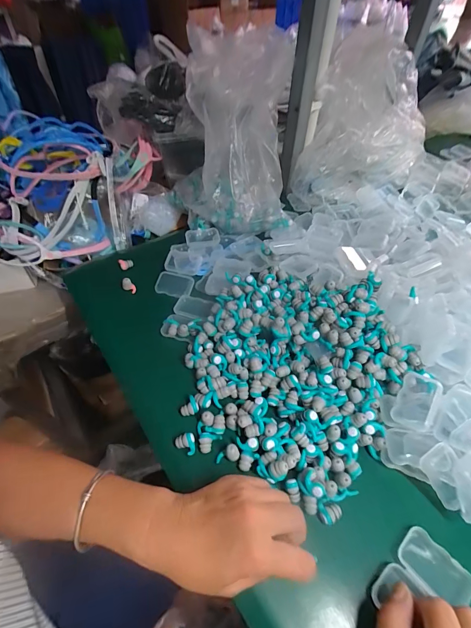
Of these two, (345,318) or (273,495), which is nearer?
(273,495)

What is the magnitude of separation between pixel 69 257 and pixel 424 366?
572mm

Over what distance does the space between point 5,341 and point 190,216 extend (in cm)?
37.6

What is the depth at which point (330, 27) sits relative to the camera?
0.479 meters

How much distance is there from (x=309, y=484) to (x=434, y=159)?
28.15 inches

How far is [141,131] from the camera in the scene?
2.262ft

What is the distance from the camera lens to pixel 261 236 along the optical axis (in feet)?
1.847

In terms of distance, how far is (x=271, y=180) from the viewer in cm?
53.1

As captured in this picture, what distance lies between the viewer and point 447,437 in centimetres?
30.8

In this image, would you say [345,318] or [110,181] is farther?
[110,181]

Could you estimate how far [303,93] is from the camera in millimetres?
531

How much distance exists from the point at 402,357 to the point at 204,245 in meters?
0.334

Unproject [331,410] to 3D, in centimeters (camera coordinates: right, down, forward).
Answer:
(10.0, 10.0, 33.3)

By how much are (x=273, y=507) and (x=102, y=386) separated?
30.83 inches

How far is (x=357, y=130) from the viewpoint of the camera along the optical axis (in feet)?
1.844

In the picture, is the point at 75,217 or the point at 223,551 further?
the point at 75,217

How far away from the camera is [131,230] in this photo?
0.602 metres

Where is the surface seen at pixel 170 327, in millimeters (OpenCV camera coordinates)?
(-86, 18, 422)

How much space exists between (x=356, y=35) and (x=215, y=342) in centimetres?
56.9

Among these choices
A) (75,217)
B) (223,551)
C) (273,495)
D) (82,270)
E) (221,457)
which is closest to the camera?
(223,551)

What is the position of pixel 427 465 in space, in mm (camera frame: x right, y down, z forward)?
(180, 142, 299)

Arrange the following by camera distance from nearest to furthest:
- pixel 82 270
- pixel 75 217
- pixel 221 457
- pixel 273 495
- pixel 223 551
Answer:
pixel 223 551
pixel 273 495
pixel 221 457
pixel 82 270
pixel 75 217

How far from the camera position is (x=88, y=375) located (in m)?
0.883
